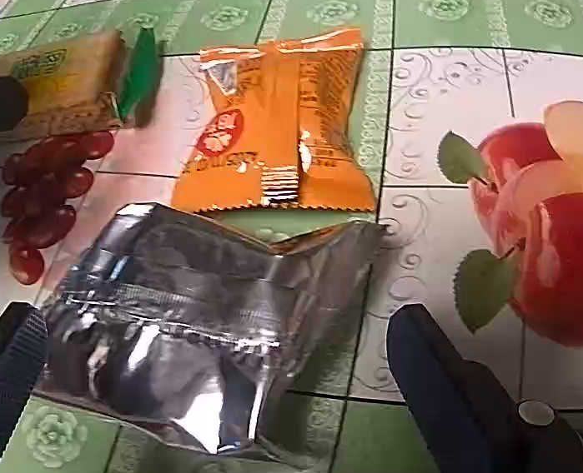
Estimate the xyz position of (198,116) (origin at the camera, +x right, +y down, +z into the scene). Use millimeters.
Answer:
(-36, -46, 193)

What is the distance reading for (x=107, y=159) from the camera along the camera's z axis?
0.618ft

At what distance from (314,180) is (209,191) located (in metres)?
0.03

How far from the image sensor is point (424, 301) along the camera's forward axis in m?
0.14

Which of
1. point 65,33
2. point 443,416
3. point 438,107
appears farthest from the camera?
point 65,33

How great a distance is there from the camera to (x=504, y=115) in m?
0.17

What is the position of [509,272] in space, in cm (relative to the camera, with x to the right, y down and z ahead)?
(6.3, 1.2, 13.8)

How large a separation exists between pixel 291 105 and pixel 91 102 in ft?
0.28

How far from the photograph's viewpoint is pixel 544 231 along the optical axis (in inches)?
5.61

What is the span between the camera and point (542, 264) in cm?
13.7

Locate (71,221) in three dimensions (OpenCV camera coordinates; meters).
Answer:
(-0.080, -0.004, 0.175)

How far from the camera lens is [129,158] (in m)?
0.19

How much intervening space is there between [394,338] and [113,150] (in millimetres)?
132

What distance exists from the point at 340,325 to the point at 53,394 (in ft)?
0.26

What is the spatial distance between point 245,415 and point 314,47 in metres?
0.14

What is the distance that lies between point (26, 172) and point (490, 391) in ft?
0.62

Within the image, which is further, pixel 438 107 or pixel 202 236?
pixel 438 107

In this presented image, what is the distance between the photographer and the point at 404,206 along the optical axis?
156 mm

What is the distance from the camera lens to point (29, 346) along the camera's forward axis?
9.8cm

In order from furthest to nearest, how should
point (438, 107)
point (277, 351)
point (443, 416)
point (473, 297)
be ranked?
point (438, 107), point (473, 297), point (277, 351), point (443, 416)

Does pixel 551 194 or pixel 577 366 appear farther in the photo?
pixel 551 194

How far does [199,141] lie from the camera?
160 millimetres
